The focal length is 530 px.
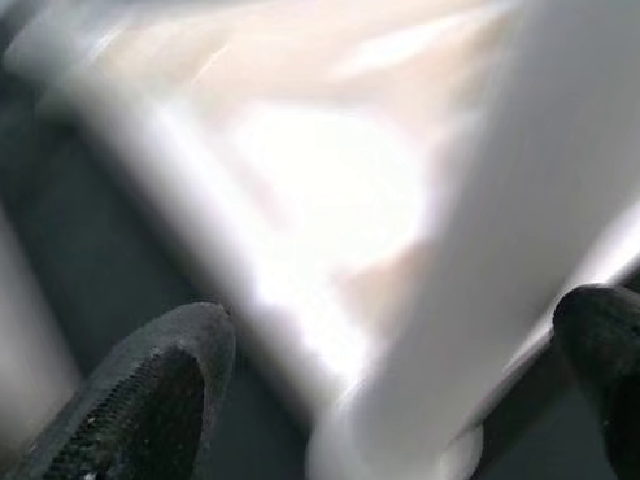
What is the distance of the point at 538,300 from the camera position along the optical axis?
0.091 meters

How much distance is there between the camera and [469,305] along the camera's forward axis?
0.098 meters

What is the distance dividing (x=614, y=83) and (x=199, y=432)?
8.0 cm

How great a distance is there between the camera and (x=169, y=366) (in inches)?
3.02

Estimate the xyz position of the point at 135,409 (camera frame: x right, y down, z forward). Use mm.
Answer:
(-23, 21, 68)

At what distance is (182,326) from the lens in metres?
0.087

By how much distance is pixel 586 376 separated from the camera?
86 millimetres

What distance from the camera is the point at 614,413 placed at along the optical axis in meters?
0.078

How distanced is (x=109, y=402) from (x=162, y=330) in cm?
1.8

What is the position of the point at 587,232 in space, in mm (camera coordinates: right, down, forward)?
(45, -1, 85)

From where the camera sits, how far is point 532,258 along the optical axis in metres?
0.088

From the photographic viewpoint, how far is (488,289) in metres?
0.094

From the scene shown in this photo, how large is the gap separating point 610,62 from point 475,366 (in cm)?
6.5

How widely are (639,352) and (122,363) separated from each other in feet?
0.240

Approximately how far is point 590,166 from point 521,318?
3.1cm

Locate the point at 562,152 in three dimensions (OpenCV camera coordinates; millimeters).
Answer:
(36, -13, 76)

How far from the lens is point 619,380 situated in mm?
77
